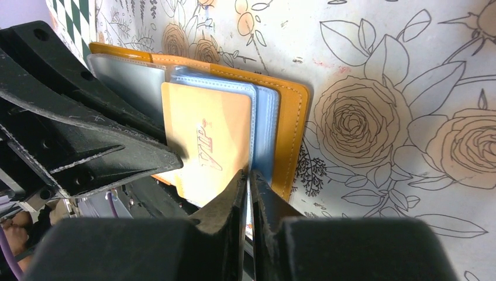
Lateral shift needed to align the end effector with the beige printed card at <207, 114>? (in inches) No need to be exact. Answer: 1 left
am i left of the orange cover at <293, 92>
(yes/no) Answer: Yes
